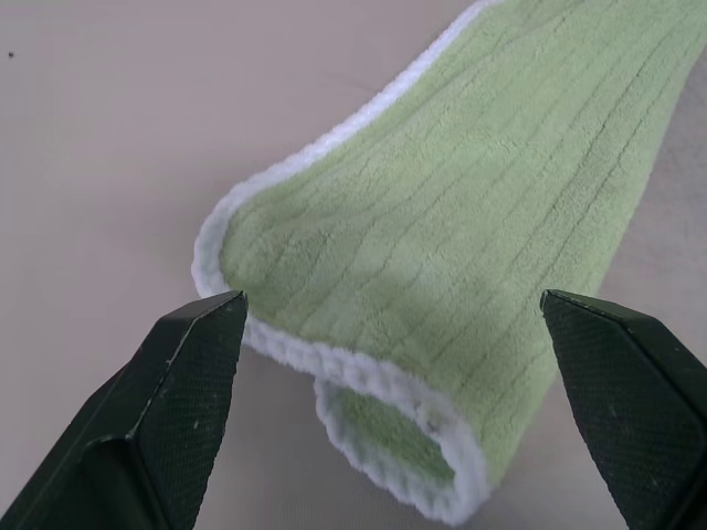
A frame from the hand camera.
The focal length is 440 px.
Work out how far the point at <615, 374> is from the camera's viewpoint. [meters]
0.073 meters
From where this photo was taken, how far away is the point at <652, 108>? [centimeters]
20.0 centimeters
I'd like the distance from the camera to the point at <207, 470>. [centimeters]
7.5 centimeters
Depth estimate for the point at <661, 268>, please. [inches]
6.6 inches
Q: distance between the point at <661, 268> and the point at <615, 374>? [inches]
4.8 inches
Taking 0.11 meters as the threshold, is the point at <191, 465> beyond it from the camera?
no
